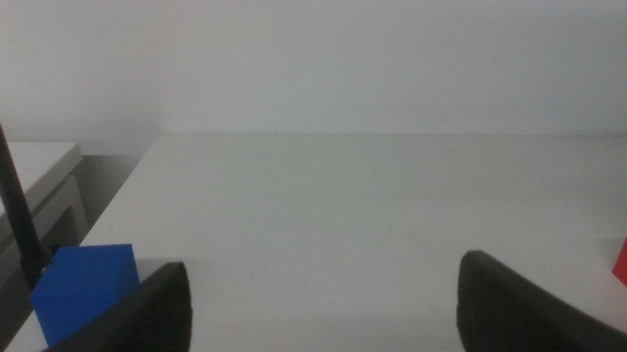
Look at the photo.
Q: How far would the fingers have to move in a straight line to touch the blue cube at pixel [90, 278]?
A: 24.2 cm
